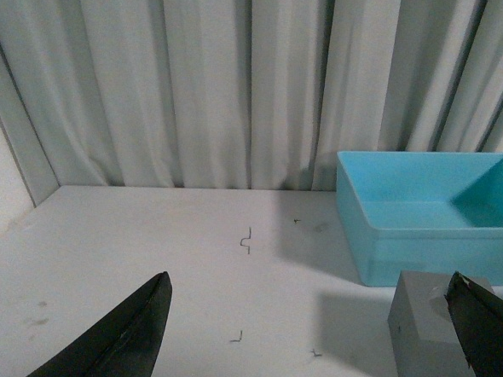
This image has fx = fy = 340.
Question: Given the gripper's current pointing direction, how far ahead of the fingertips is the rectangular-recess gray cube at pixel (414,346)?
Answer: roughly 12.2 cm

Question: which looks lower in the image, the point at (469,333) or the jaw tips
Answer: the point at (469,333)

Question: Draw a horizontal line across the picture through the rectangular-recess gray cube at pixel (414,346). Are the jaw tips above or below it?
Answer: above

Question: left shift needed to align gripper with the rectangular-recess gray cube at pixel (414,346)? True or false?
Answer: false

